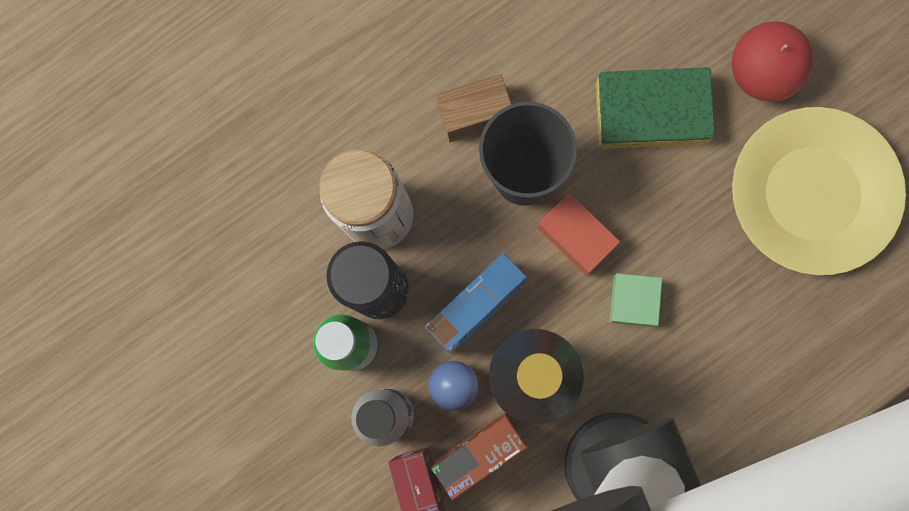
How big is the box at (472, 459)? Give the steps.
Actual size ≈ 7.2 cm
Edges: (441, 482), (516, 429)
Apparent size = √((516 − 441)² + (482 − 429)²) = 92 px
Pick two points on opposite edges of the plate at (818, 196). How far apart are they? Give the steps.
Actual size ≈ 14.8 cm
Edges: (818, 107), (818, 274)
Apparent size = 274 − 107 = 167 px
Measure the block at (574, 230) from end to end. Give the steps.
Actual size ≈ 6.1 cm
Edges: (552, 209), (603, 258)
Apparent size = √((603 − 552)² + (258 − 209)²) = 71 px
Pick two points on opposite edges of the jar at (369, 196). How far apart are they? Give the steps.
Actual size ≈ 6.2 cm
Edges: (339, 227), (395, 171)
Apparent size = √((395 − 339)² + (227 − 171)²) = 79 px
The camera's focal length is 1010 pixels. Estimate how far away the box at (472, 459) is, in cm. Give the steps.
Distance = focal length × actual size ÷ apparent size = 1010 × 7.2 ÷ 92 = 79.0 cm
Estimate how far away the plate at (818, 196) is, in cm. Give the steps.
Distance = focal length × actual size ÷ apparent size = 1010 × 14.8 ÷ 167 = 89.5 cm
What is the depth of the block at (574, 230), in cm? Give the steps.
Distance = focal length × actual size ÷ apparent size = 1010 × 6.1 ÷ 71 = 86.8 cm
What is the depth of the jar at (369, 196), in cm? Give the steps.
Distance = focal length × actual size ÷ apparent size = 1010 × 6.2 ÷ 79 = 79.3 cm
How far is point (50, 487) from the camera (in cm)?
90.2
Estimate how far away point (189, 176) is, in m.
0.931
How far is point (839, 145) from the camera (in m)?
0.901
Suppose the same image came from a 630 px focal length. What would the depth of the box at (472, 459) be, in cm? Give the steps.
Distance = focal length × actual size ÷ apparent size = 630 × 7.2 ÷ 92 = 49.3 cm
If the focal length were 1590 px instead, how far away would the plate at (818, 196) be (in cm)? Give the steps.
Distance = focal length × actual size ÷ apparent size = 1590 × 14.8 ÷ 167 = 140.9 cm
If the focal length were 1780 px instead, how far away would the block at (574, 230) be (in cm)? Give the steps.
Distance = focal length × actual size ÷ apparent size = 1780 × 6.1 ÷ 71 = 152.9 cm
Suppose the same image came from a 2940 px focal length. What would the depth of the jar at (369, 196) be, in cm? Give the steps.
Distance = focal length × actual size ÷ apparent size = 2940 × 6.2 ÷ 79 = 230.7 cm
